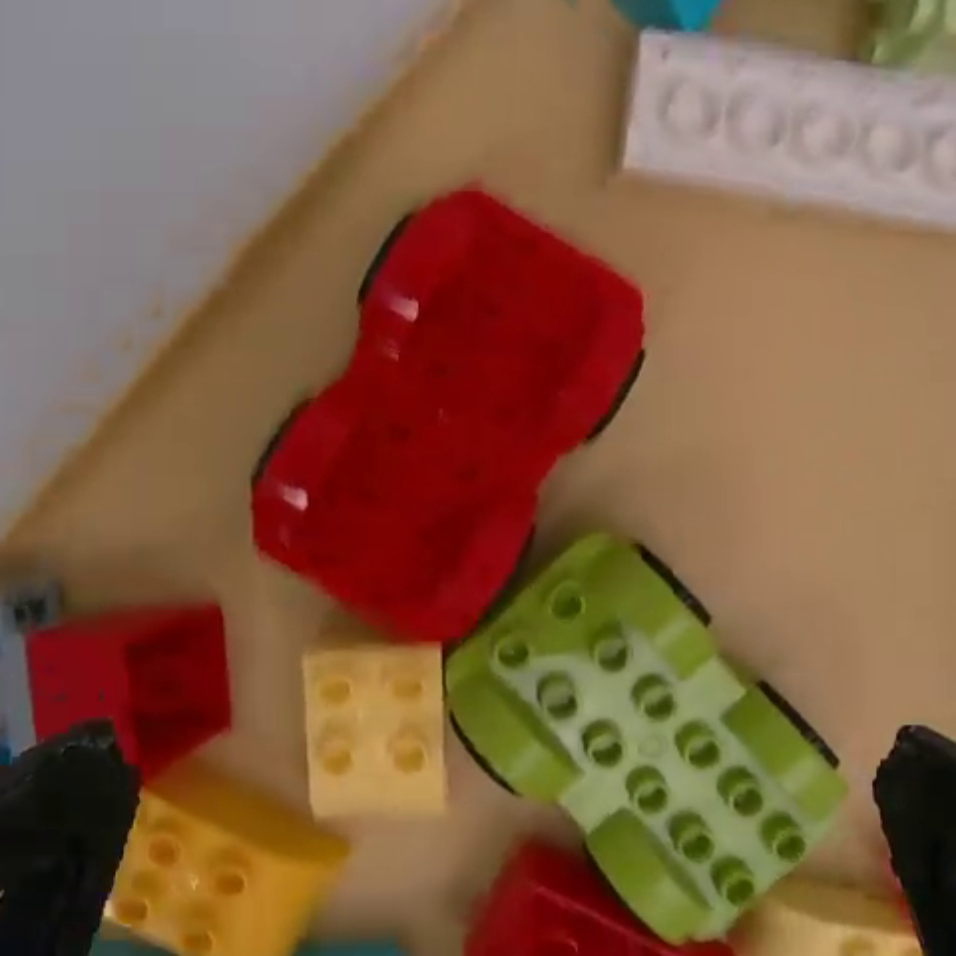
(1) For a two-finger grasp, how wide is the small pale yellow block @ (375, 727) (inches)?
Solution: About 1.3 inches across.
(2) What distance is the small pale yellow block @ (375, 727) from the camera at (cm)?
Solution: The camera is 18.5 centimetres from the small pale yellow block @ (375, 727).
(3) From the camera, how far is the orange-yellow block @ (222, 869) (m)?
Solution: Around 0.184 metres.
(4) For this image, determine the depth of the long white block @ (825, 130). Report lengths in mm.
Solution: Approximately 182 millimetres.
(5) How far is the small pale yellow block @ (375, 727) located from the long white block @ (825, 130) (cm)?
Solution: Roughly 17.7 centimetres in a straight line.
